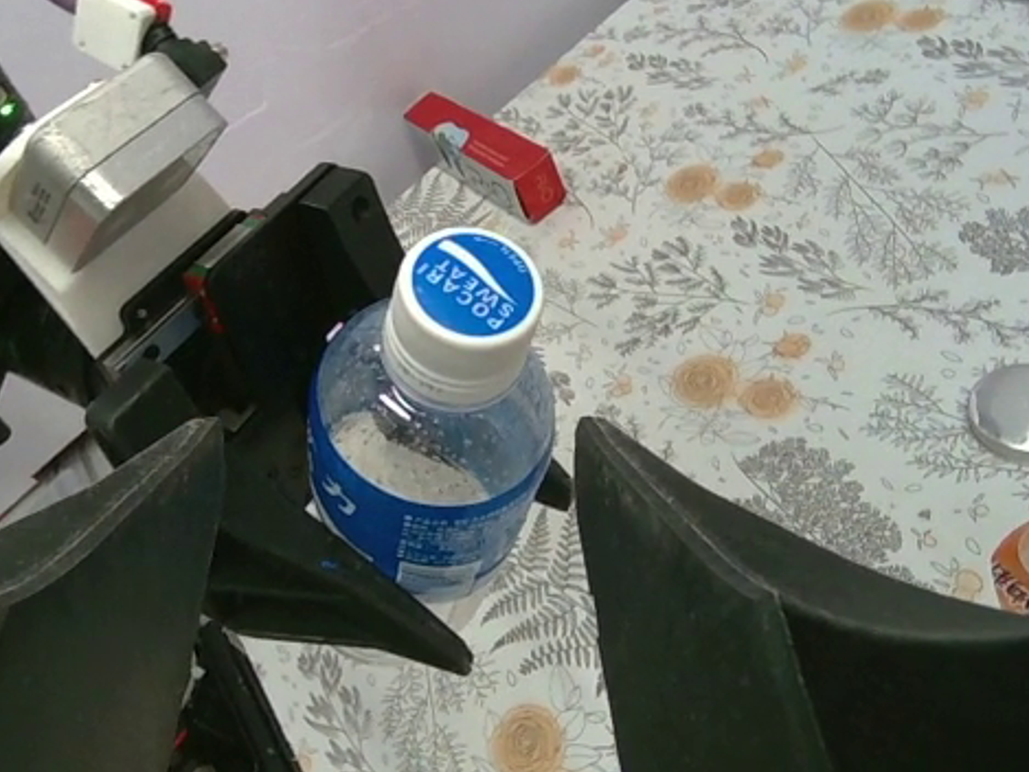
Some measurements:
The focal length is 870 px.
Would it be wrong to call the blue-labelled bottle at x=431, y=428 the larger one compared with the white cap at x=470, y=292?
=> No.
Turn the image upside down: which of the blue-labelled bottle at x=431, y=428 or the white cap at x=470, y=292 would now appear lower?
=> The white cap.
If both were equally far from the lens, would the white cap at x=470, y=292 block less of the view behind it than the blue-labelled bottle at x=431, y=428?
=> Yes.
